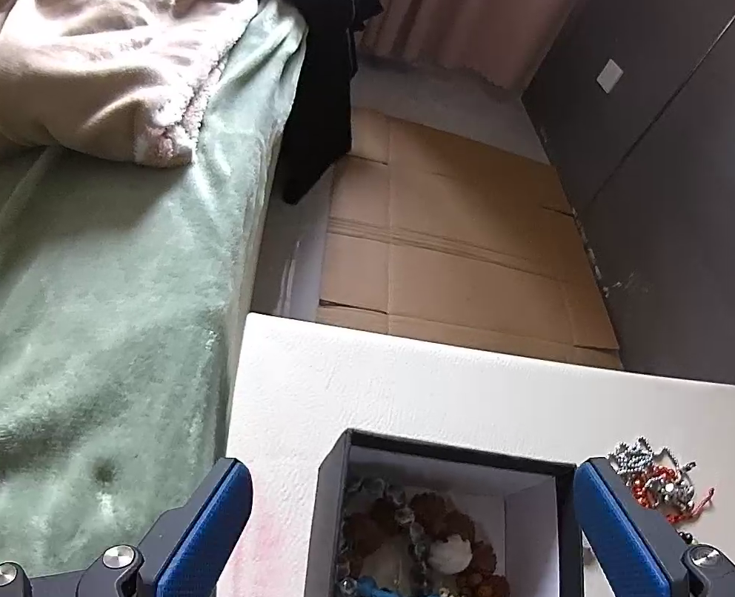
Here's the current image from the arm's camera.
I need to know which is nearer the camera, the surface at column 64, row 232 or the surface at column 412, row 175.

the surface at column 64, row 232

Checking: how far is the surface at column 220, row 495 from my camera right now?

about 3.7 in

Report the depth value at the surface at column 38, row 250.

about 8.8 in

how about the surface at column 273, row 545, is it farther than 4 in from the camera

yes

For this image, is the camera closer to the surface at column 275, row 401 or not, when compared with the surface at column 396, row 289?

yes

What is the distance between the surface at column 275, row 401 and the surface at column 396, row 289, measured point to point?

about 26.1 in

